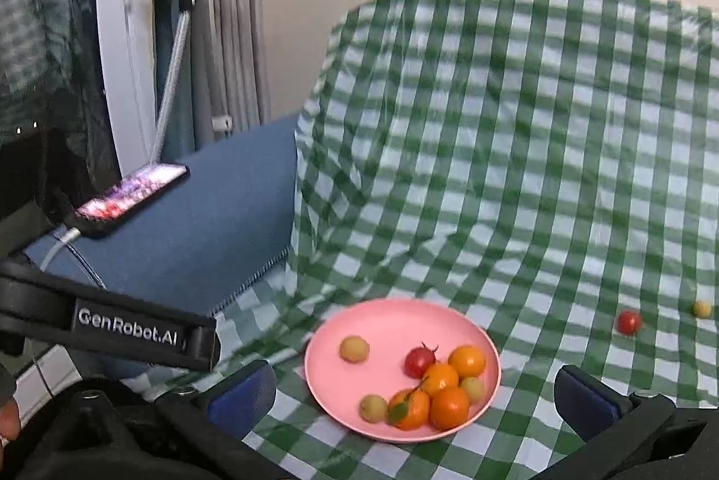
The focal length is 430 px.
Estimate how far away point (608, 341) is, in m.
0.490
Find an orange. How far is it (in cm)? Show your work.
Pixel: (450, 405)
Endpoints: (430, 409), (469, 409)
Size in pixels = 469 - 430 = 39 px
True size ≈ 3.5 cm
Depth = focal length * true size / size in pixels = 430 * 3.5 / 39 = 38.6 cm
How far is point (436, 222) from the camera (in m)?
0.686
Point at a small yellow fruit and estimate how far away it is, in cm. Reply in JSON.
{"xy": [354, 348], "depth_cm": 44.6}
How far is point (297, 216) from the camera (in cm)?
55.1
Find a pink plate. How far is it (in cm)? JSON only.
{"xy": [392, 325], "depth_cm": 50.0}
